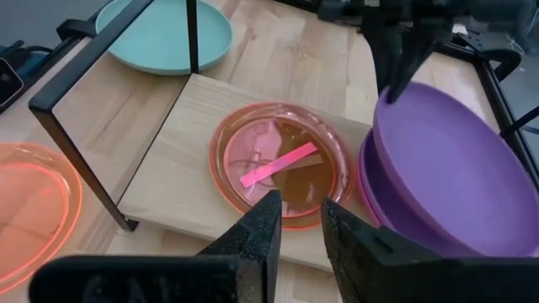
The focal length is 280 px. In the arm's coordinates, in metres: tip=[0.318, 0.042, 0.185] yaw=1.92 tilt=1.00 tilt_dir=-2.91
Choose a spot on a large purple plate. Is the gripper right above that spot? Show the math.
Large purple plate: pixel (456, 160)
Spot straight below the gripper: (244, 288)
Gap right in the image ≈ 0.225 m
Gap up in the image ≈ 0.128 m
Image right, in the arm's axes = (cos(yaw), sin(yaw)) = (cos(1.92), sin(1.92)) = (-0.342, 0.940)
Image up, in the arm's axes = (-sin(yaw), cos(yaw)) = (-0.940, -0.342)
Move = gap right × image right + gap up × image up = 0.225 × (-0.342, 0.940) + 0.128 × (-0.940, -0.342) = (-0.197, 0.168) m
Goal = tip + move = (0.318, 0.042) + (-0.197, 0.168) = (0.121, 0.210) m
Distance to move = √((-0.197)² + 0.168²) = 0.259 m
Lined up (within 0.02 m)? 0.259 ≥ 0.02, so no
